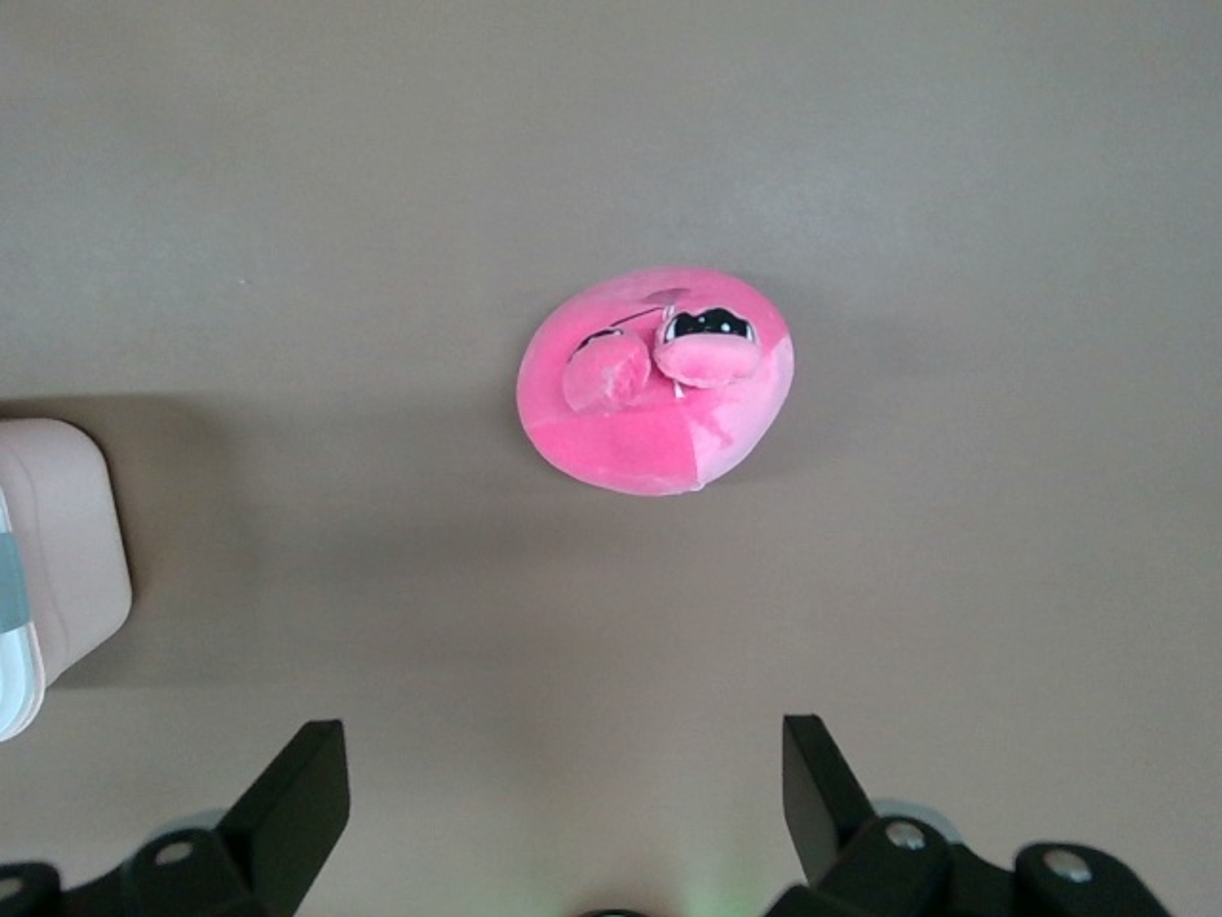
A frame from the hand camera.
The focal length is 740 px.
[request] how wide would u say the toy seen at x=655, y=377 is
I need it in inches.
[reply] 7.0
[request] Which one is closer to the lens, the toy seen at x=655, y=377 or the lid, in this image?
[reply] toy
